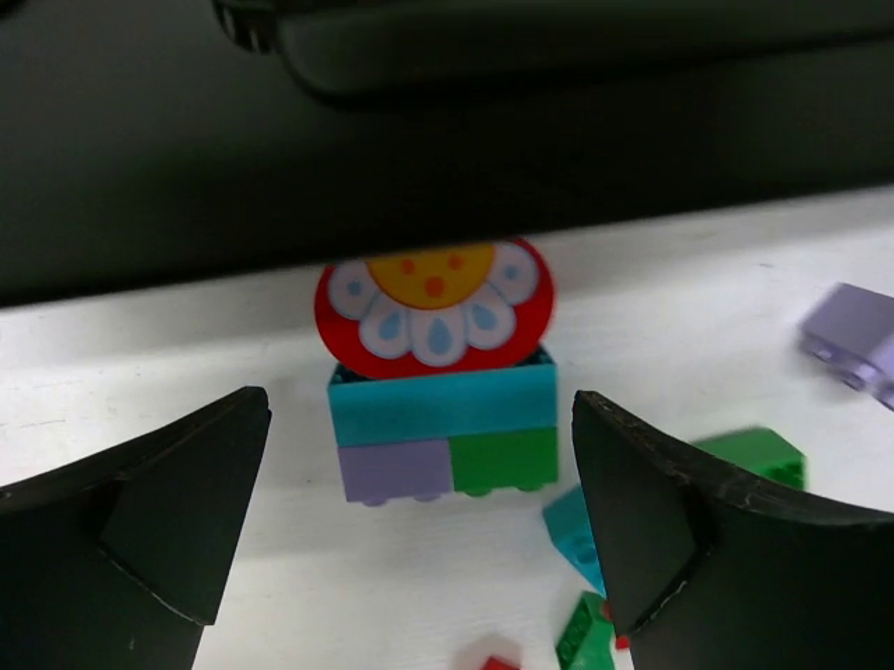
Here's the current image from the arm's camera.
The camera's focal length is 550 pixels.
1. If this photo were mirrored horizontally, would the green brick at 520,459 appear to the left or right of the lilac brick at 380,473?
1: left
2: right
1
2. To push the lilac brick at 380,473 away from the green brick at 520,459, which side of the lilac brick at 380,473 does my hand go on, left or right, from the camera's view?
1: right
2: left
1
